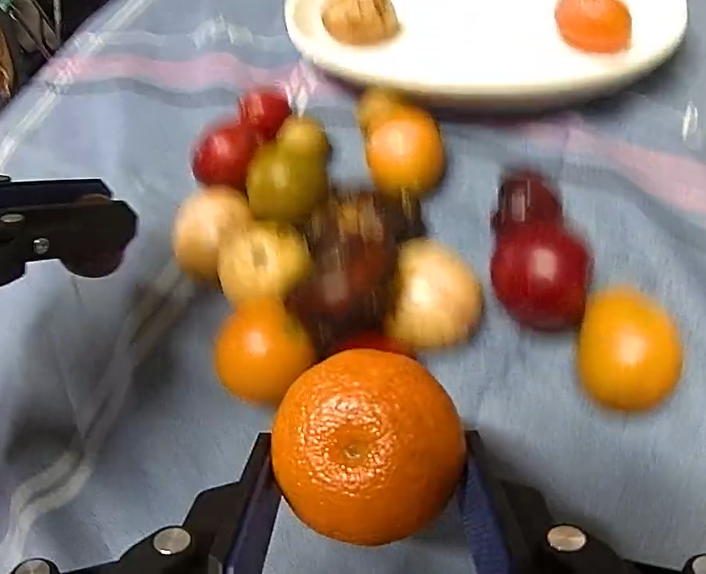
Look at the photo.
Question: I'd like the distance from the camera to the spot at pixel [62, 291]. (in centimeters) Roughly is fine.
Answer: 26 cm

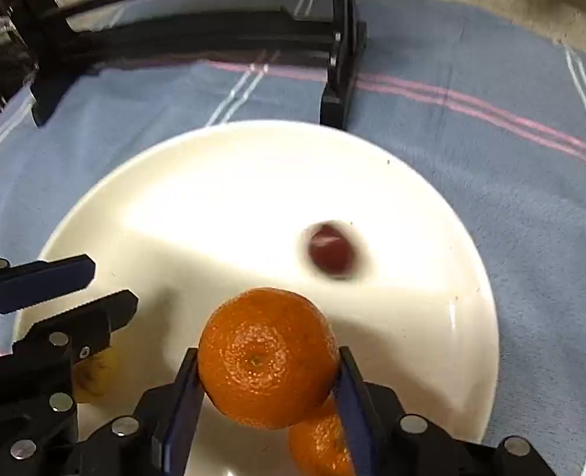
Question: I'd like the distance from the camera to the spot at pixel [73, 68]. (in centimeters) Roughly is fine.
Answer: 35 cm

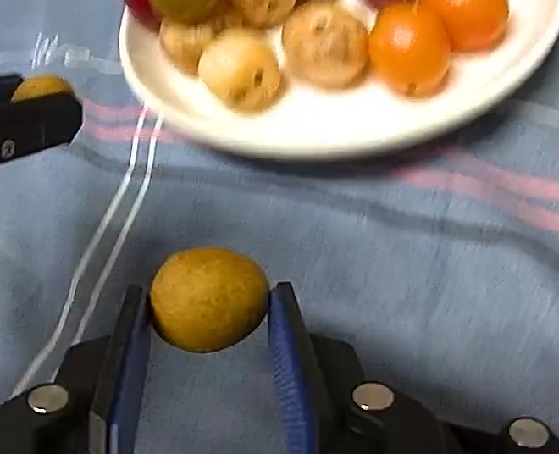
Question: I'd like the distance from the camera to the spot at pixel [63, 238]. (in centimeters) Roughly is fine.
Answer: 26 cm

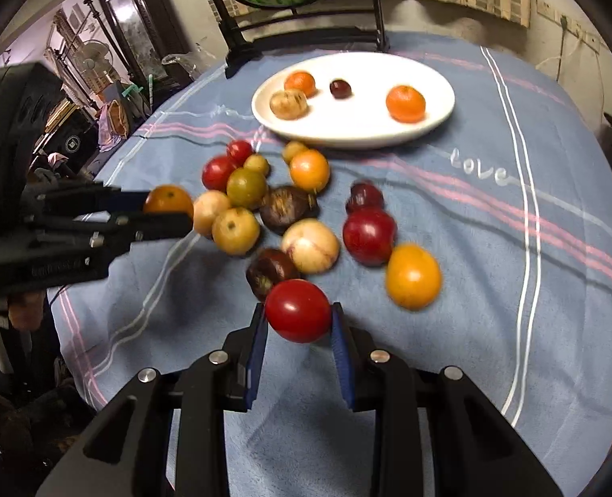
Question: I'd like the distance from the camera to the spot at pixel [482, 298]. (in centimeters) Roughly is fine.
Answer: 14 cm

